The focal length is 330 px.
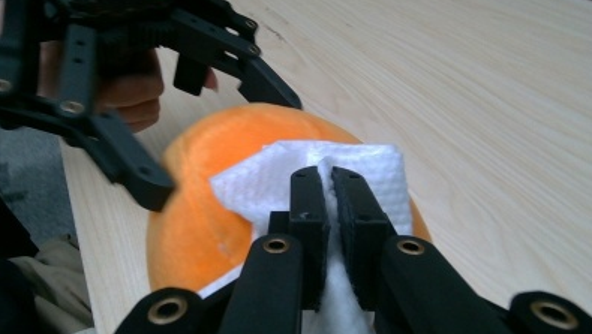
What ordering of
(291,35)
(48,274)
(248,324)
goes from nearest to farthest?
1. (248,324)
2. (48,274)
3. (291,35)

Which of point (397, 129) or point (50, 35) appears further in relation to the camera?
point (397, 129)

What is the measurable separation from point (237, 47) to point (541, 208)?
0.228 meters

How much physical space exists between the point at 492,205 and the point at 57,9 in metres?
0.280

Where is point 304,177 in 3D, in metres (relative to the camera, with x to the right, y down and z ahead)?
(0.003, 0.003, 0.097)

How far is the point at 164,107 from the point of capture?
1.071 ft

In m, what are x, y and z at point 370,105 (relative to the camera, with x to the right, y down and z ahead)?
(0.070, -0.057, 0.304)

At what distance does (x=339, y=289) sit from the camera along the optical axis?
0.262 feet

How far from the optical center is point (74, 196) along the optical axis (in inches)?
10.26

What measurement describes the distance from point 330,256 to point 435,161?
201mm

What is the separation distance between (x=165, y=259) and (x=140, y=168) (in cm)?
3.8

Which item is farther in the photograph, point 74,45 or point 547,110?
point 547,110

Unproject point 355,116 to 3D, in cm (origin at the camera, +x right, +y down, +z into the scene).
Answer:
(5.5, -4.6, 29.7)

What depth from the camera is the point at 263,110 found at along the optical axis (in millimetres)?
149

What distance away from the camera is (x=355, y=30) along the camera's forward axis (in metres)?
0.390

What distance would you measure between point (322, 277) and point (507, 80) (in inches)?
12.80

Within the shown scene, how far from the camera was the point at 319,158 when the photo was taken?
0.412ft

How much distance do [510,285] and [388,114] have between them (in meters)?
0.161

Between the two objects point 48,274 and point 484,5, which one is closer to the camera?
point 48,274

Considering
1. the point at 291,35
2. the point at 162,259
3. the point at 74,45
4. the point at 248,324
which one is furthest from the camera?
the point at 291,35

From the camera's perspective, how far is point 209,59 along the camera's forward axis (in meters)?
0.181

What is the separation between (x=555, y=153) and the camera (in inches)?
10.00

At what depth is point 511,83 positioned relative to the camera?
31.0 centimetres
